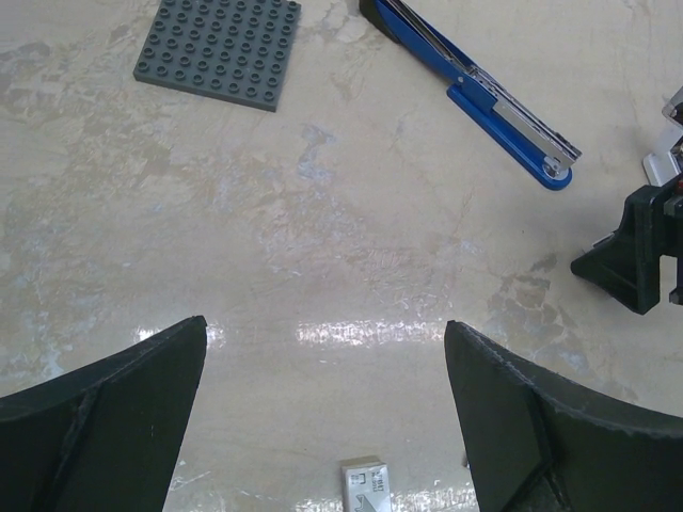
Distance from the fingertips to the small white box at (366, 475): 0.194 m.
